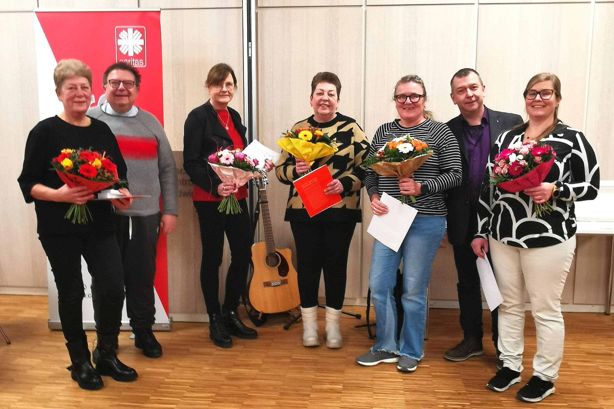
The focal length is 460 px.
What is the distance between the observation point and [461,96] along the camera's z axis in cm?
279

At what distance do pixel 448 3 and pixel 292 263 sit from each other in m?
2.48

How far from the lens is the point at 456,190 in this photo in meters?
2.73

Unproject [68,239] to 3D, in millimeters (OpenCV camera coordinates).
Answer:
(-1222, 179, 2355)

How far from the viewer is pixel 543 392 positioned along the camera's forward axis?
2.44 meters

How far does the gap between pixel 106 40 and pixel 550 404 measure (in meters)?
3.56

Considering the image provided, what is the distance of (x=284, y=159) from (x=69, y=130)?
1268mm

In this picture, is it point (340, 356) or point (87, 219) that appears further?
point (340, 356)

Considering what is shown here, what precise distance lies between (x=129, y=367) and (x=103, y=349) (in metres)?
0.19

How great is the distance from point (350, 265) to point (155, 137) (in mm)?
1977

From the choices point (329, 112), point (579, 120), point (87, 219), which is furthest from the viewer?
point (579, 120)

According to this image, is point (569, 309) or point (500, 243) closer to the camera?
point (500, 243)

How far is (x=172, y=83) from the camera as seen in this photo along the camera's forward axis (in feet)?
11.7

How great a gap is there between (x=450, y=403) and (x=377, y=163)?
52.5 inches

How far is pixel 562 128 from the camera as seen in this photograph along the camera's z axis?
2336 mm

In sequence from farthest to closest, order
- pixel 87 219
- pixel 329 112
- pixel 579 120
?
1. pixel 579 120
2. pixel 329 112
3. pixel 87 219

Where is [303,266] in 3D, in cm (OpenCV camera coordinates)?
(-3, 41, 306)

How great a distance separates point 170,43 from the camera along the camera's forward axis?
3.58 meters

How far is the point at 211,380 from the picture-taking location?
2.68 metres

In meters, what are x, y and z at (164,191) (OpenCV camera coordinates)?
(-0.95, -0.09, 3.09)

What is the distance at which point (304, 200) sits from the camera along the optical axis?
2832mm

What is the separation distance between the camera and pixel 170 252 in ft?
11.8

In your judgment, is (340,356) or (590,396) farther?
(340,356)
